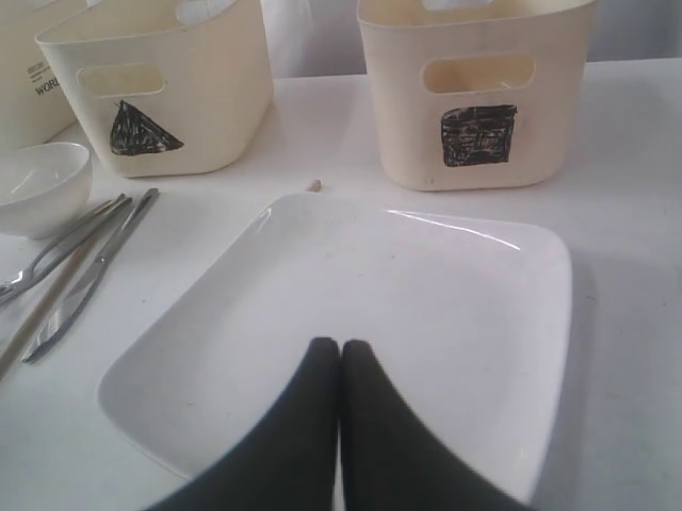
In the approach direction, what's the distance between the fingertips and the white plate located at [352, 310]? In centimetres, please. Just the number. 20.5
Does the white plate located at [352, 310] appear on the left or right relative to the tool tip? right
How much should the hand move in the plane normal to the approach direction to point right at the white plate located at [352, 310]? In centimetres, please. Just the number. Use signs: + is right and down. (1.1, 9.7)
